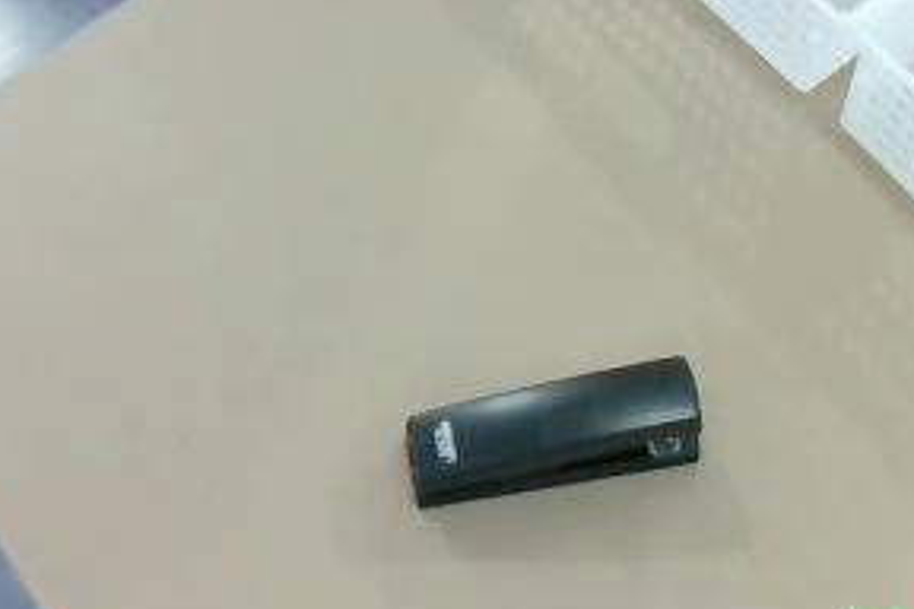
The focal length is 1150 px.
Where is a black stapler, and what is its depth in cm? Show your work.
Position in the image: (626, 420)
Endpoints: (412, 461), (699, 406)
Apparent size = sqrt((699 - 412)**2 + (461 - 406)**2) = 292 px
Physical size ~ 11.2 cm
Distance from the camera = focal length * physical size / apparent size = 1150 * 11.2 / 292 = 44.1 cm
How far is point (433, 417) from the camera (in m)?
0.444
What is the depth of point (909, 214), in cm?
51.5
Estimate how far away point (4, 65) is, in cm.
169.9
